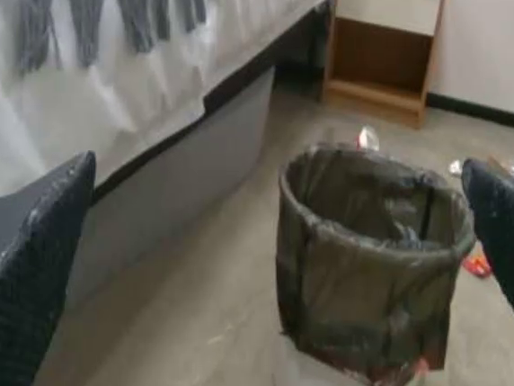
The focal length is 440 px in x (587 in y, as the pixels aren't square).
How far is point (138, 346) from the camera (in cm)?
68.5
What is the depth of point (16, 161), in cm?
41.4
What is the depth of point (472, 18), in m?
1.749
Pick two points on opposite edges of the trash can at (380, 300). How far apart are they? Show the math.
True span ~ 19.9 cm
Edges: (277, 296), (449, 303)
Span in the image = sqrt((449 - 277)**2 + (303 - 296)**2) = 172 px
